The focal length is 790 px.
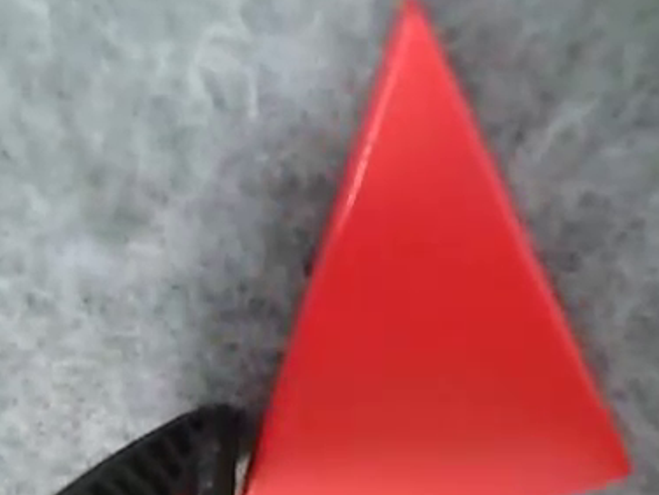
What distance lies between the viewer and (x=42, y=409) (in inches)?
4.31

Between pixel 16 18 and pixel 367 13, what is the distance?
0.127 ft

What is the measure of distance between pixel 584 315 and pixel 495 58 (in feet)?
0.115

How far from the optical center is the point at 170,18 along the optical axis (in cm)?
8.8

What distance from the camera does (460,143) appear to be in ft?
0.288

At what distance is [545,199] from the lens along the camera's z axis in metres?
0.097

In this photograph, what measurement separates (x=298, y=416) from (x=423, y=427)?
0.64 inches

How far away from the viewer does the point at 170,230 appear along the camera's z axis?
0.322 ft

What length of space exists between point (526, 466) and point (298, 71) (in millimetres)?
60

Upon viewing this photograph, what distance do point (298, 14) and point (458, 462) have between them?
6.0 centimetres

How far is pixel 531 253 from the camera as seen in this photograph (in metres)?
0.095

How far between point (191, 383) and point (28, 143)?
0.125ft

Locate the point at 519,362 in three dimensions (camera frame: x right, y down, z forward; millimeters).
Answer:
(24, 14, 99)

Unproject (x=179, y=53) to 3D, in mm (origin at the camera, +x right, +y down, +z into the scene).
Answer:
(-17, -22, 89)

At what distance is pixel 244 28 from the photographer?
0.291 feet

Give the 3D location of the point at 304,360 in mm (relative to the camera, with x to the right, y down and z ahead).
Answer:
(-3, 14, 99)

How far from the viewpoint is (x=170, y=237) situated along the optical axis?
9.8 cm

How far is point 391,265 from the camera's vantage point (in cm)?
9.3
